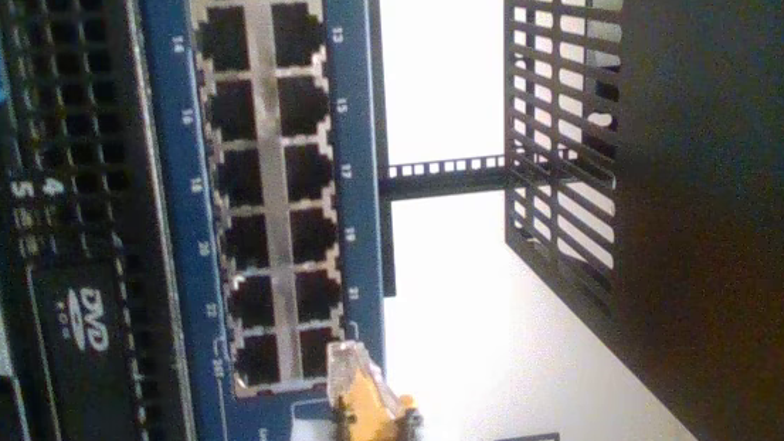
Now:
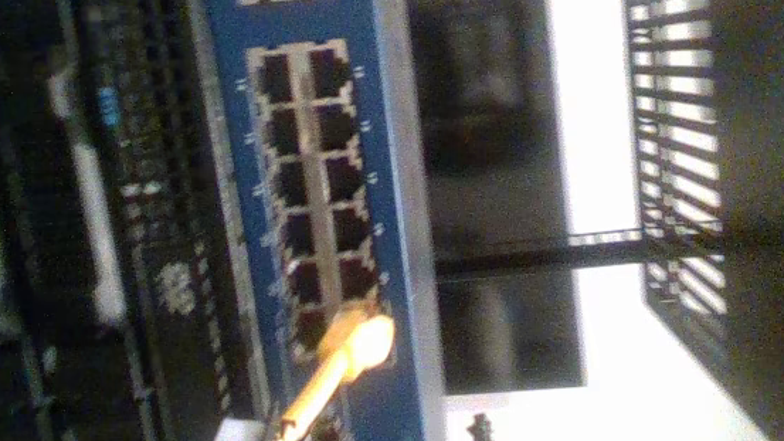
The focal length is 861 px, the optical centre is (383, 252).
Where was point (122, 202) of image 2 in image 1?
[10, 205]
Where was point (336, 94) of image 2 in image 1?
[307, 62]
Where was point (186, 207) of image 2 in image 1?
[105, 213]
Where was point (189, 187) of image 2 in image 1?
[108, 186]
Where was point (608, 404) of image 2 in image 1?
[412, 311]
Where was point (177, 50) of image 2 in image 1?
out of view
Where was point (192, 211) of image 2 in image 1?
[111, 219]
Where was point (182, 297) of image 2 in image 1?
[96, 329]
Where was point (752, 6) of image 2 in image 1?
out of view
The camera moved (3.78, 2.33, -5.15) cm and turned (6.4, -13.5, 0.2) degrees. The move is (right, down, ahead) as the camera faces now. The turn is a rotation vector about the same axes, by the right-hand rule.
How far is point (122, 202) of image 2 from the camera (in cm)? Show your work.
Match in image 1: (10, 205)
Lens distortion: small
Corrected for the turn = (10, 205) rotated by (-6.4, 13.5, -0.2) degrees = (232, 303)
Shift in x = 232 - 122 = 110 px
Pixels from centre = 232 - 383 = -151 px
Depth = (focal length * move right - pixels from centre * move ahead) / shift = (861 * 3.78 - (-151) * (-5.15)) / 110 = (3254.58 - 777.65) / 110 = 2476.93 / 110 = 22.5 cm
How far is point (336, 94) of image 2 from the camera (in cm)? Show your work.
Match in image 1: (307, 62)
Lens distortion: small
Corrected for the turn = (307, 62) rotated by (-6.4, 13.5, -0.2) degrees = (510, 160)
Shift in x = 510 - 336 = 174 px
Pixels from centre = 510 - 383 = 127 px
Depth = (focal length * move right - pixels from centre * move ahead) / shift = (861 * 3.78 - 127 * (-5.15)) / 174 = (3254.58 - (-654.05)) / 174 = 3908.63 / 174 = 22.5 cm
